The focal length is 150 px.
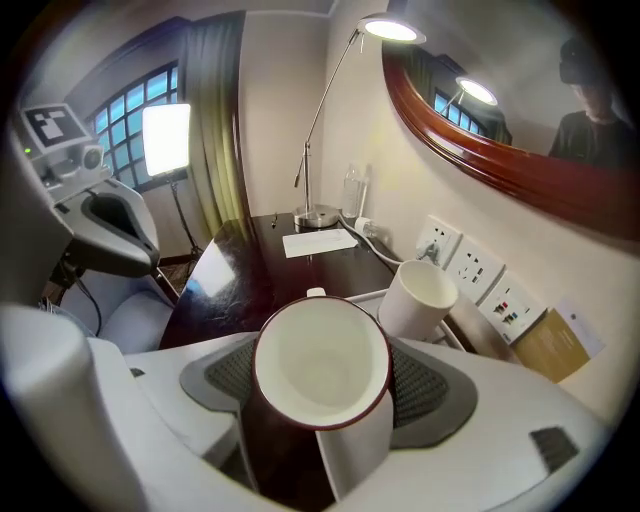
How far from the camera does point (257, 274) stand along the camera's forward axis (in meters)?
0.330

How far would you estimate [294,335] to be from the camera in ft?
0.271

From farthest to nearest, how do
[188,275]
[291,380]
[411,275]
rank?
[188,275] → [411,275] → [291,380]

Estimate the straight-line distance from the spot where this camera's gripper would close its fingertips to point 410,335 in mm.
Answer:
147

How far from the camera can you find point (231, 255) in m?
0.391

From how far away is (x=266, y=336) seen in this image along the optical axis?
78mm

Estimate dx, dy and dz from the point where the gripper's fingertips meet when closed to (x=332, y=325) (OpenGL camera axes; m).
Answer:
(0.014, 0.014, 0.021)

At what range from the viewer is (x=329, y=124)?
787 millimetres

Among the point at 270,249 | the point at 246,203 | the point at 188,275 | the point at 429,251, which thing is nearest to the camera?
the point at 429,251

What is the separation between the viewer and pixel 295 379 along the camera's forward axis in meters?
0.070

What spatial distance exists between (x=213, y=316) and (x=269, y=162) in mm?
1080

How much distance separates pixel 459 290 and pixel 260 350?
33.7cm

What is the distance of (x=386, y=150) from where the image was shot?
0.386 meters

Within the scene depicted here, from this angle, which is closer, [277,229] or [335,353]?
[335,353]

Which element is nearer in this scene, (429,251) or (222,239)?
(429,251)

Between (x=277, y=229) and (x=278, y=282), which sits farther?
(x=277, y=229)

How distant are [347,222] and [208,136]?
3.923 ft

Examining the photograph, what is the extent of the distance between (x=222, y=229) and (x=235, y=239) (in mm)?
136

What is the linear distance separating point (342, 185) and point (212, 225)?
1173mm

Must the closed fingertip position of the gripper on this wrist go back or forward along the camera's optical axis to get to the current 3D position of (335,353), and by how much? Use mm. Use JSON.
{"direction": "back", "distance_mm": 27}

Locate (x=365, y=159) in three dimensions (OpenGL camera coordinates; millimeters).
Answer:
(169, 384, -507)

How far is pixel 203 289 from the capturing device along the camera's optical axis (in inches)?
11.22

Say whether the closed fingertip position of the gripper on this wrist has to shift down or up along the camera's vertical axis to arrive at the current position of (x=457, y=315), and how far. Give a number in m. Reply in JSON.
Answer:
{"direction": "down", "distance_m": 0.060}

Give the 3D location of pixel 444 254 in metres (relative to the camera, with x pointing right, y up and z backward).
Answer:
(0.250, 0.009, -0.257)

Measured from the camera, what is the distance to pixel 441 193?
0.818ft

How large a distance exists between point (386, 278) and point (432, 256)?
11.4cm

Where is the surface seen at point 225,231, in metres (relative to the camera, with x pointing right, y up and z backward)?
(-0.368, 0.106, -0.517)
